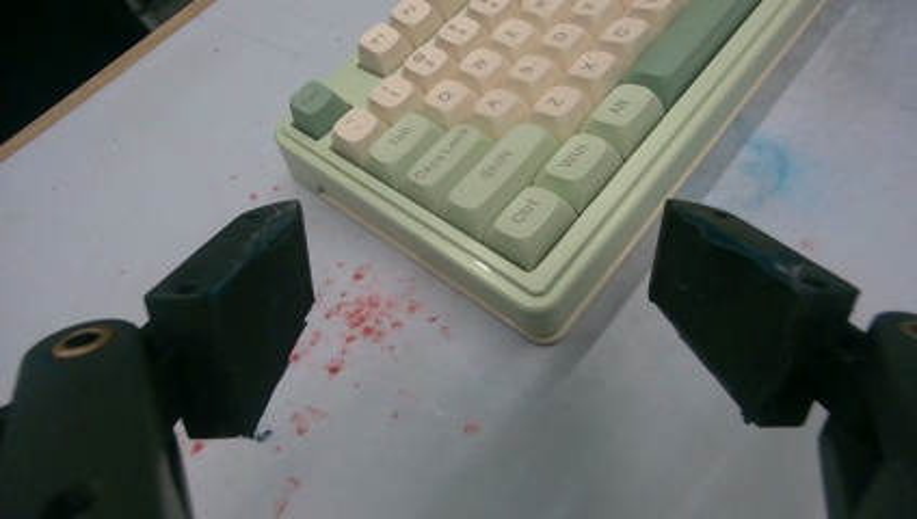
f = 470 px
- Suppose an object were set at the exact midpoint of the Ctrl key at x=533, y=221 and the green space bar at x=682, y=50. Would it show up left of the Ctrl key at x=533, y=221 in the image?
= no
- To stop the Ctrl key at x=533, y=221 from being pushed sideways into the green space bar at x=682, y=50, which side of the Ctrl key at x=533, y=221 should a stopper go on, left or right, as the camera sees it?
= right
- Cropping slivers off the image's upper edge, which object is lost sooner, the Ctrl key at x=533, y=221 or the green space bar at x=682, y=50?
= the green space bar
